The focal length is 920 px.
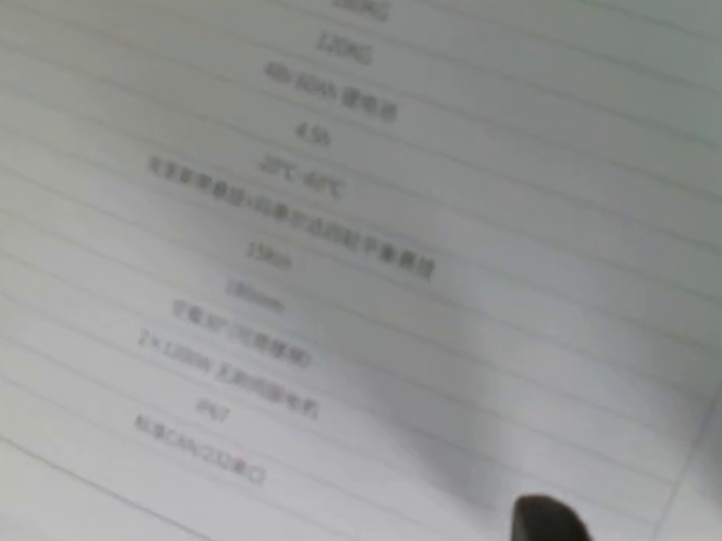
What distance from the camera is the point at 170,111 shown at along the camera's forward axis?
0.545ft

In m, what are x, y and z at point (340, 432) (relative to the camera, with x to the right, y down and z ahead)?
(-0.004, 0.028, 0.157)

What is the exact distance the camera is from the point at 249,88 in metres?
0.16

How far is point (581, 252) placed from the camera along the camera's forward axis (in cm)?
14.8

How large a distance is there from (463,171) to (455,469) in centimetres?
4.9

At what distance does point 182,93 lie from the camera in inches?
6.52

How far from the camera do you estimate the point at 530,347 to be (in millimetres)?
150

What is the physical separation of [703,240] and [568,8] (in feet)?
0.14

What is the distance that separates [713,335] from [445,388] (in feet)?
0.14

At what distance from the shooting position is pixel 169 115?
0.546 feet

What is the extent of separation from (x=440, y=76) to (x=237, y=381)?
0.06 metres

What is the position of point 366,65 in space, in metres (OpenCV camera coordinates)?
(0.001, -0.034, 0.156)

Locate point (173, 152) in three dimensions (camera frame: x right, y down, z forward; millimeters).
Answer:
(-34, -21, 166)

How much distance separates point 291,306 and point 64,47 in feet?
0.22

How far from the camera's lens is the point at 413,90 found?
0.15 meters

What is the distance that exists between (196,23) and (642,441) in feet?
0.34

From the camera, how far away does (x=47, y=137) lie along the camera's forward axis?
0.573 ft

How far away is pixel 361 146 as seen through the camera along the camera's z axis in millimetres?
156
